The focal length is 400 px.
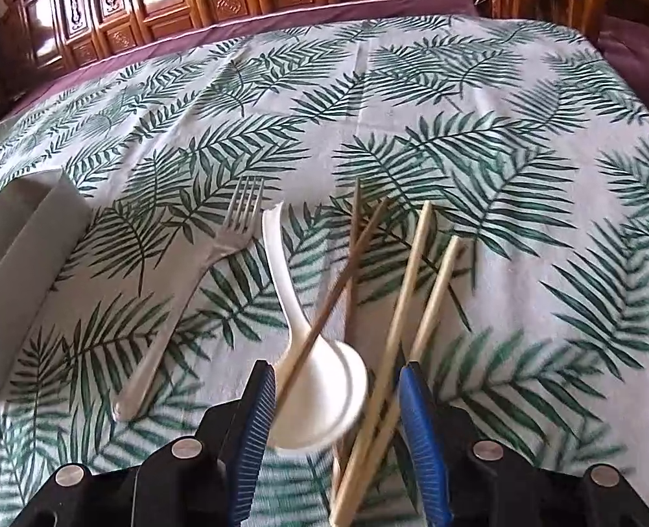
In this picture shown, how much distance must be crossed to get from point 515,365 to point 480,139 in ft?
0.61

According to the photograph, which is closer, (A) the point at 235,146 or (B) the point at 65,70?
(A) the point at 235,146

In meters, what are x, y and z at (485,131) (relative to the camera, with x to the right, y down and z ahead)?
(0.129, -0.107, 0.290)

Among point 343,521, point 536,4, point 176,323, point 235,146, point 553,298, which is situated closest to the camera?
point 343,521

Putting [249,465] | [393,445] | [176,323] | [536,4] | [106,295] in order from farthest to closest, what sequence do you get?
1. [536,4]
2. [106,295]
3. [176,323]
4. [393,445]
5. [249,465]

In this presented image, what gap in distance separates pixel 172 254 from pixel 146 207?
75 millimetres

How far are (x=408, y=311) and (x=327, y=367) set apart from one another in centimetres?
5.3

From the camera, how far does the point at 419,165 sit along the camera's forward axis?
0.28m

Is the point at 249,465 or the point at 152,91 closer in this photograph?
the point at 249,465

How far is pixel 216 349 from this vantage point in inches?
8.29

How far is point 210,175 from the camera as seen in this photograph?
0.32m

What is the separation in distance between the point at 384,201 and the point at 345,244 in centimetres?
4.2

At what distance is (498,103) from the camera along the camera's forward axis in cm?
31.4

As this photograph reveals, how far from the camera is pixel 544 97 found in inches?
12.40

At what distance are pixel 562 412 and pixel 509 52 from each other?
41.2cm

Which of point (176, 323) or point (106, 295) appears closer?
point (176, 323)

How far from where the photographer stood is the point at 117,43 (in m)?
1.23

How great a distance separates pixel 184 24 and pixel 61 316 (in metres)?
1.28

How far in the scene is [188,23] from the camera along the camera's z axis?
45.10 inches

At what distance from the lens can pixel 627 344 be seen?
0.531ft

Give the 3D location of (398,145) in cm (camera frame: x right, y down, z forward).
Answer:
(5.6, -9.1, 29.5)

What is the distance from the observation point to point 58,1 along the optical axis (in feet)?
3.73

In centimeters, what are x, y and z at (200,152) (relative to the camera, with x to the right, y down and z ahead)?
(-11.4, -10.3, 34.6)
